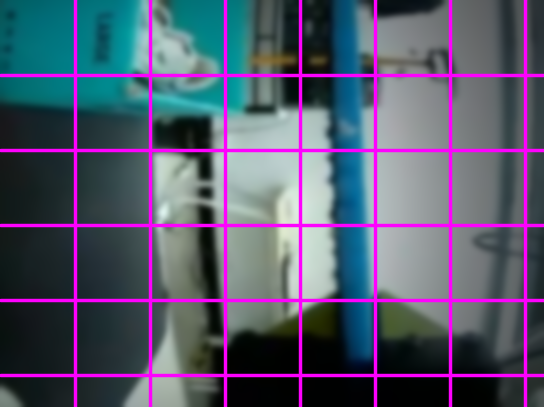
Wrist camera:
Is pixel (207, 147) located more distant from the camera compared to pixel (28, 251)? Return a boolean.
True
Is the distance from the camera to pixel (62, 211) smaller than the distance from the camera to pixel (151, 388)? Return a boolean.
True
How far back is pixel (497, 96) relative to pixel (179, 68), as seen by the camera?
~2.394 meters.
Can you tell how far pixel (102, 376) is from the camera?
~0.491 meters.
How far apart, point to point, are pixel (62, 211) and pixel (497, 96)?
~3.285 meters.
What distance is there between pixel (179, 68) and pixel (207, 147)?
~2.848 meters.
